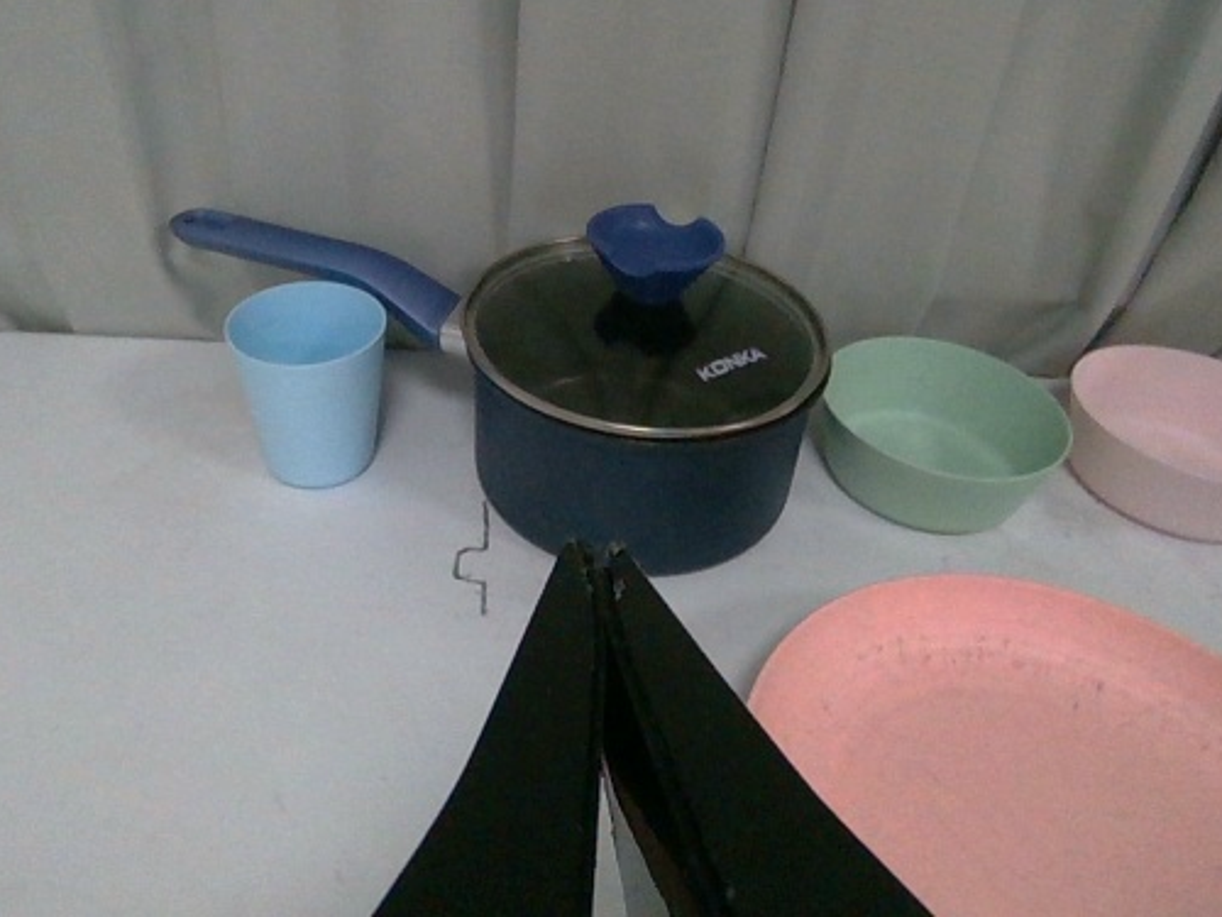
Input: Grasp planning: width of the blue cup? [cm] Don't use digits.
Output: Six centimetres
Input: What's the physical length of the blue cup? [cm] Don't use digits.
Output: Ten centimetres
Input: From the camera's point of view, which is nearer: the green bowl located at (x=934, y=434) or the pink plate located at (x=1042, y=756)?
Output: The pink plate
